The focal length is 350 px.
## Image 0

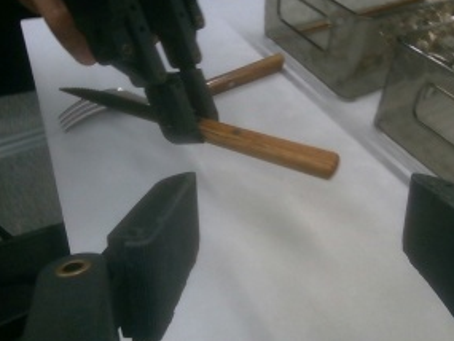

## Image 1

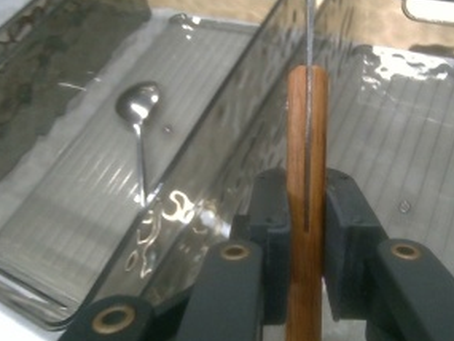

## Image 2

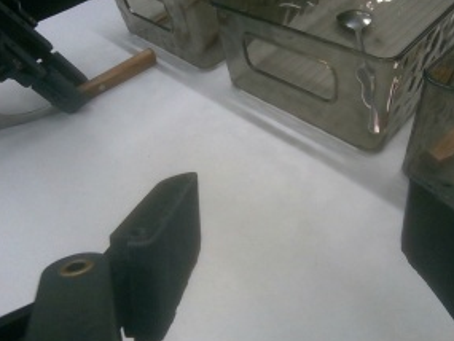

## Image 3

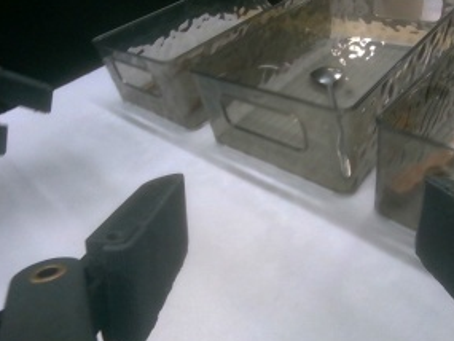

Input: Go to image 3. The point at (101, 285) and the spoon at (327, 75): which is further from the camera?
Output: spoon at (327, 75)
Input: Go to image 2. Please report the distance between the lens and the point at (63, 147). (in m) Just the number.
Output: 0.304
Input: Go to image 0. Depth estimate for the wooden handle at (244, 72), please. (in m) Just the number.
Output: 0.317
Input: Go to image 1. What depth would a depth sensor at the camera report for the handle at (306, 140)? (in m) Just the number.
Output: 0.088
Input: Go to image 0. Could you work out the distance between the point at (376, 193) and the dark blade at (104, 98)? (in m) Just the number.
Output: 0.203
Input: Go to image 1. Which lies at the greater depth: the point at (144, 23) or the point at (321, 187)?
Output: point at (144, 23)
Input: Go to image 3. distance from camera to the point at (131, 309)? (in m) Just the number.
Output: 0.069
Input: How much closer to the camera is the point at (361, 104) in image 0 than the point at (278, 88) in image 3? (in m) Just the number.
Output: 0.087
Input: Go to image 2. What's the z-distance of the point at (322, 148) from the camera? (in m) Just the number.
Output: 0.247
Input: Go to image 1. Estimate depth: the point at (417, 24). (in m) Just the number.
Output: 0.230
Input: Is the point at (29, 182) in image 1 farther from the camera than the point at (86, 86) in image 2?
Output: No.
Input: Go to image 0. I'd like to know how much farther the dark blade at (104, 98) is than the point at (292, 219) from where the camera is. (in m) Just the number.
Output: 0.035
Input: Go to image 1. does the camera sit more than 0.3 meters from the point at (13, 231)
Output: No.
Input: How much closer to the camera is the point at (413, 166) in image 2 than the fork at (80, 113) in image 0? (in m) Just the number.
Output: 0.098
